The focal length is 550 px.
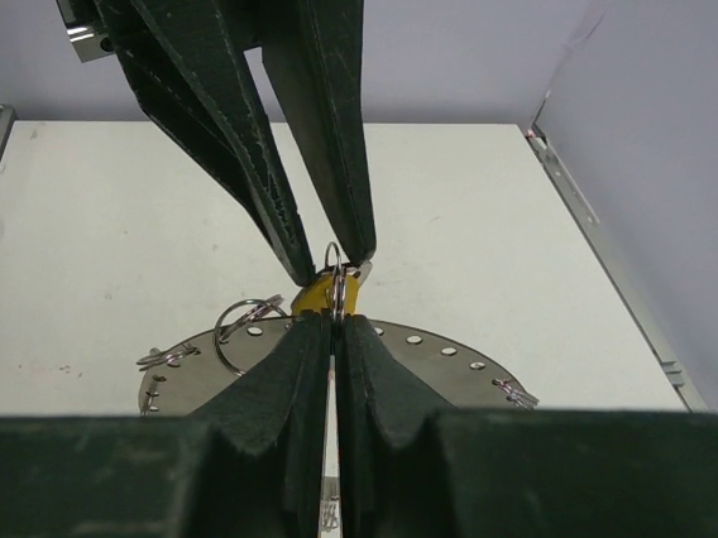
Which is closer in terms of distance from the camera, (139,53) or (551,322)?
(139,53)

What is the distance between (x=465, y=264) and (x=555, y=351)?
137 millimetres

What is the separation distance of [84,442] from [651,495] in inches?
1.33

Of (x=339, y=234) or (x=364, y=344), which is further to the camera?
(x=339, y=234)

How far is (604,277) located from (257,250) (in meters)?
0.41

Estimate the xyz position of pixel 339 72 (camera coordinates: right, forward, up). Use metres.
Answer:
(-0.005, 0.124, 0.045)

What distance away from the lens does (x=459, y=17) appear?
0.71 metres

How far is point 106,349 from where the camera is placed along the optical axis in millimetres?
496

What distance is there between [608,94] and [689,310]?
29.2 centimetres

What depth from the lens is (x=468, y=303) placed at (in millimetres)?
606

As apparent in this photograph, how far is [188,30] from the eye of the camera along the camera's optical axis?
0.11 metres

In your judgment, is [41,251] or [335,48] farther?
[41,251]

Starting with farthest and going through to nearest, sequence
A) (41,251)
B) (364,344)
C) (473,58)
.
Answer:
(473,58), (41,251), (364,344)

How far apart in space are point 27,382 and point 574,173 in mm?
723

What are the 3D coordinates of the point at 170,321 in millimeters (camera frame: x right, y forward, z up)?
(-183, 527, -51)

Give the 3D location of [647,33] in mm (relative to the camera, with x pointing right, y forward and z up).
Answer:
(335, 637, 274)

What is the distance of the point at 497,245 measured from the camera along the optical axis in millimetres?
672

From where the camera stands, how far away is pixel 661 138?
2.076ft

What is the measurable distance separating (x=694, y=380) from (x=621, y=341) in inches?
3.43

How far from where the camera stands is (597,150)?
2.442 ft

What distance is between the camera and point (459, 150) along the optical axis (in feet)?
2.56

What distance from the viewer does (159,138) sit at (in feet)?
2.28

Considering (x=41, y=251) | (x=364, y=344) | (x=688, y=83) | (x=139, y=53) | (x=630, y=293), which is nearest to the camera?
(x=364, y=344)
